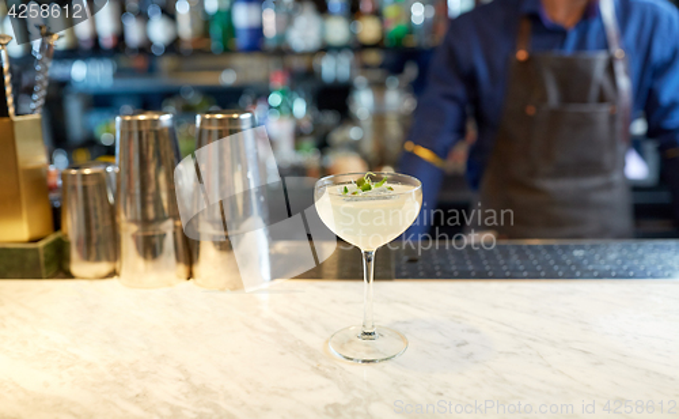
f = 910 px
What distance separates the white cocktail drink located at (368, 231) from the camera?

I'd estimate 33 inches.

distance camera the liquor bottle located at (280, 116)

91 inches.

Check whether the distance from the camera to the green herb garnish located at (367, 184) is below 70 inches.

yep

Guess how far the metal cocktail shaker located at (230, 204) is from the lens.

Roughly 38 inches.

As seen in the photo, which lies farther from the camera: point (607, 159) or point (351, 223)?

Point (607, 159) lies farther out.

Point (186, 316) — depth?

About 37 inches.

